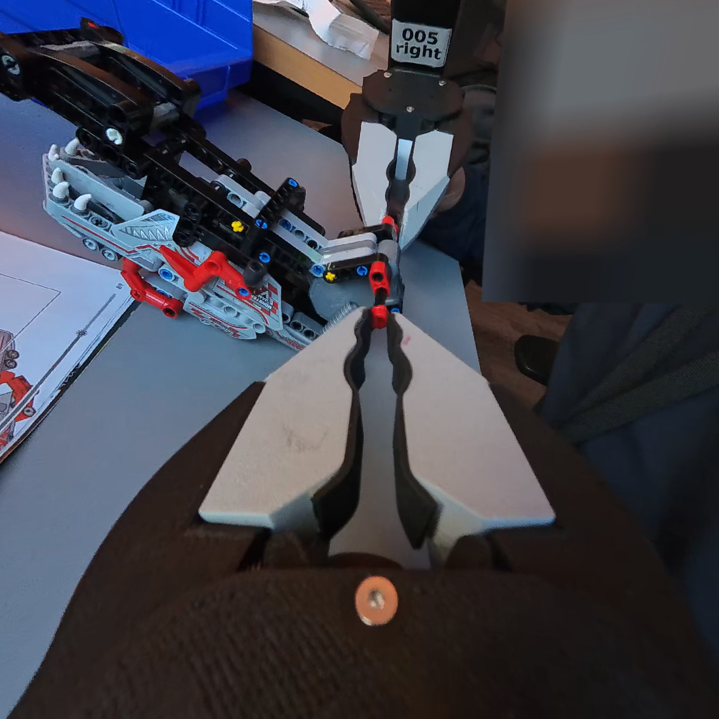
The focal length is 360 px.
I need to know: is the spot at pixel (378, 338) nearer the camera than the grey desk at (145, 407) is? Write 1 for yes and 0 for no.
0
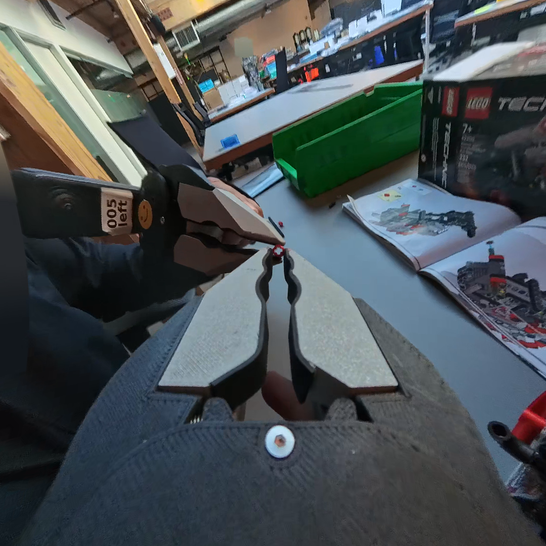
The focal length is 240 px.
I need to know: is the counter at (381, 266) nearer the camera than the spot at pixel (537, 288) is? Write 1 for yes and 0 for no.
0
